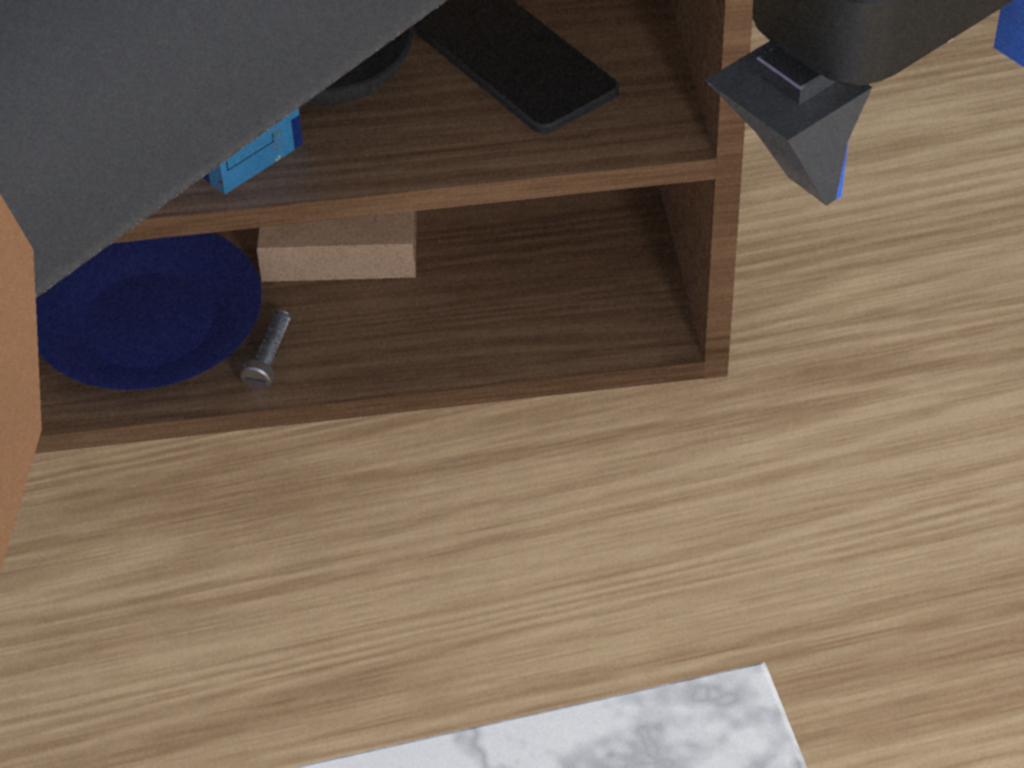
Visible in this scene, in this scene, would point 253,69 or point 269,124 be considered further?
point 269,124

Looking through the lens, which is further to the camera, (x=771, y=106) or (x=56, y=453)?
(x=56, y=453)

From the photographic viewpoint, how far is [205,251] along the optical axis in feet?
5.402

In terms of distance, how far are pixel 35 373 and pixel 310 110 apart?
4.213ft

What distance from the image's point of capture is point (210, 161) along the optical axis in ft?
0.856

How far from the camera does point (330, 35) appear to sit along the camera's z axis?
0.865ft

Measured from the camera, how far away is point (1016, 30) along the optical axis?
630 millimetres

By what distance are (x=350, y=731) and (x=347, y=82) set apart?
1.420ft

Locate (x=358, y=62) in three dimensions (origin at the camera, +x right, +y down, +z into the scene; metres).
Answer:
(-0.020, -0.042, 0.291)

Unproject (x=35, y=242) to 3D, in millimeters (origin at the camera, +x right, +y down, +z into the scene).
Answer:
(-50, -15, 230)

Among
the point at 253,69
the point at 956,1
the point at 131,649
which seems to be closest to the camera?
the point at 253,69

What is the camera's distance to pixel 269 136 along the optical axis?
4.678 ft

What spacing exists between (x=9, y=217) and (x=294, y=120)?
1251 mm

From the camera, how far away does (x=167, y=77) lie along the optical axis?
236 mm

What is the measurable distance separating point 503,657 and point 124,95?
121.8 centimetres

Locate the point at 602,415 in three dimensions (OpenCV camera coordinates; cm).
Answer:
(6.4, 2.2, 157.0)

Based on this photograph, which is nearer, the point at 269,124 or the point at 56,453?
the point at 269,124

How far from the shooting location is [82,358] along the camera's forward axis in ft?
5.191

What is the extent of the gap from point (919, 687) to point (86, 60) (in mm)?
1241

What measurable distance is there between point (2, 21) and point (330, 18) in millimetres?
55

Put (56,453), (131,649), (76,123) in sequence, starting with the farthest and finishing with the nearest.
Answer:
(56,453) > (131,649) > (76,123)

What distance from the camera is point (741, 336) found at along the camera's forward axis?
1619mm

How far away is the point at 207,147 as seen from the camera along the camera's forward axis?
0.252 m
